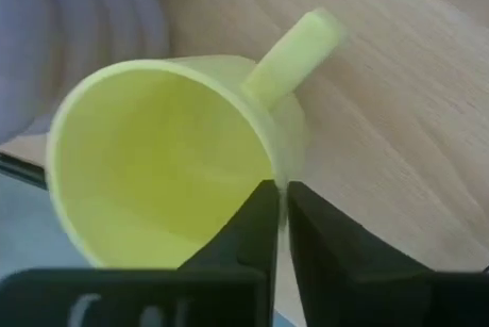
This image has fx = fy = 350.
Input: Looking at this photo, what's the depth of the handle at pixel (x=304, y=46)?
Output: 10.2 cm
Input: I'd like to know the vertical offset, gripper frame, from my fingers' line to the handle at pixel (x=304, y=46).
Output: 4.4 cm up
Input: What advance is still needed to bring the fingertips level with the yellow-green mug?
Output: 5.4 cm
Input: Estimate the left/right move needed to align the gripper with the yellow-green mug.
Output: 4.3 cm to the left
